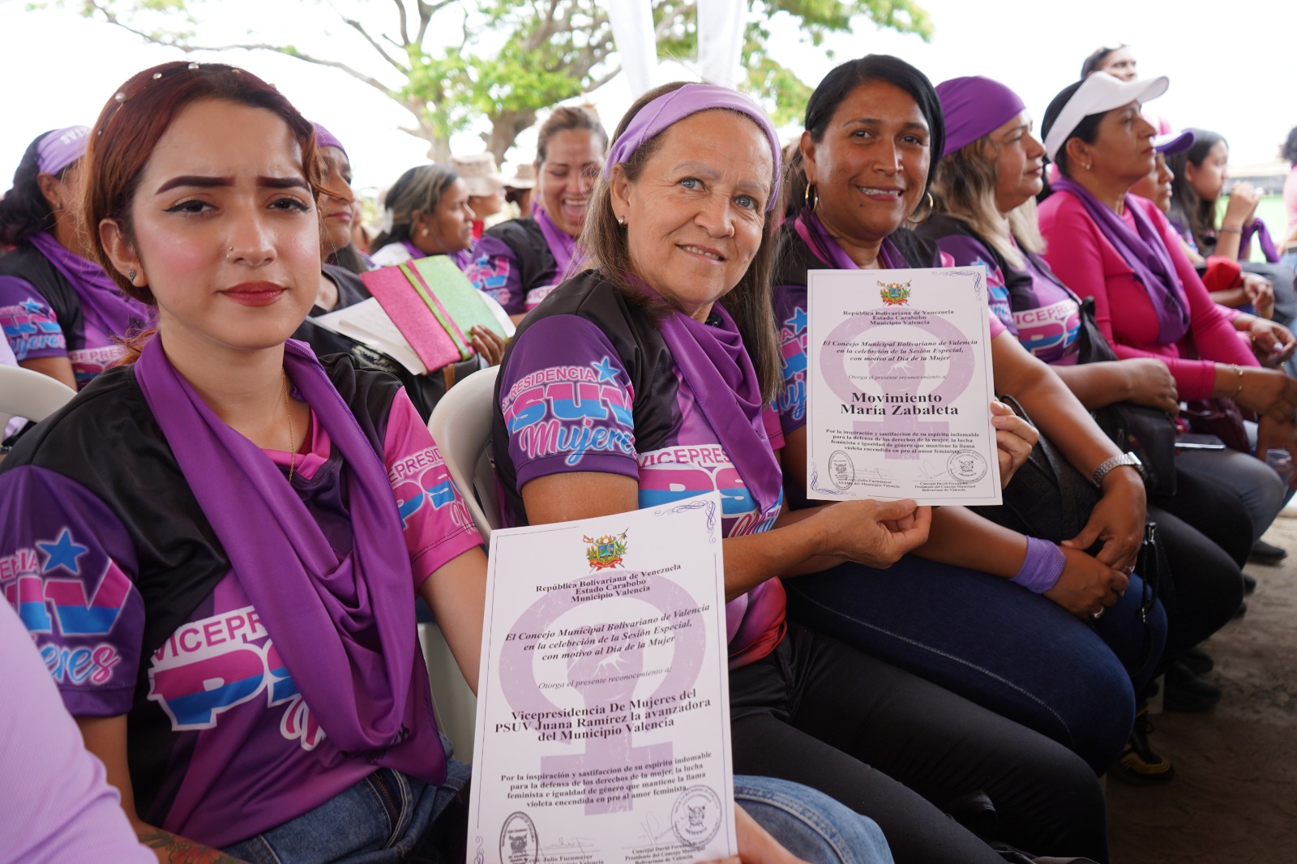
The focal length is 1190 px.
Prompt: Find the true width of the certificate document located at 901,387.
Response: 0.21 m.

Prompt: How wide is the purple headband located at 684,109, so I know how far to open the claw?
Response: 0.17 m.

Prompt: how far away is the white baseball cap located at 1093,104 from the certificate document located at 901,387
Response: 1.35 m.

